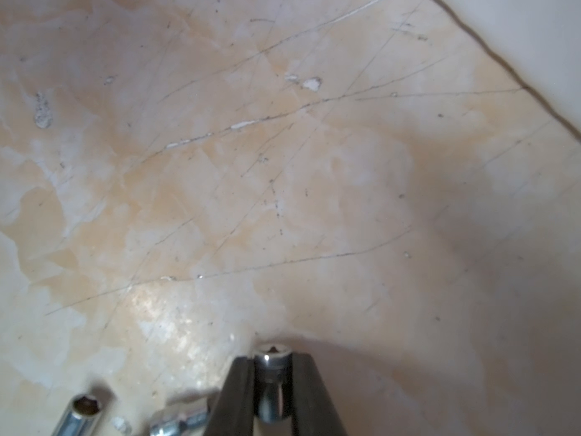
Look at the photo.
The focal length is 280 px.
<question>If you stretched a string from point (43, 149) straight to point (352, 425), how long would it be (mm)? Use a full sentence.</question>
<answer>A straight line from point (43, 149) to point (352, 425) would be 162 mm long.</answer>
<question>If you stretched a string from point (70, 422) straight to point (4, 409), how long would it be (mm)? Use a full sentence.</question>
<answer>A straight line from point (70, 422) to point (4, 409) would be 37 mm long.</answer>
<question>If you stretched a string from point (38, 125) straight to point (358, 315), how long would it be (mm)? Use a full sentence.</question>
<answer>A straight line from point (38, 125) to point (358, 315) would be 155 mm long.</answer>
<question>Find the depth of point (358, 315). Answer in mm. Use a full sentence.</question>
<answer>Along the camera's viewing axis, point (358, 315) is 105 mm out.</answer>
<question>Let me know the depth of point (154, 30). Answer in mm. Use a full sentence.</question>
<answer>Looking through the camera, point (154, 30) is about 122 mm away.</answer>
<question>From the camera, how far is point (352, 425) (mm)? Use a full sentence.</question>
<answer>The distance between the lens and point (352, 425) is 100 mm.</answer>
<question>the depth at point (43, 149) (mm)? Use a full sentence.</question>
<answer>Judging by eye, point (43, 149) is 115 mm from the camera.</answer>
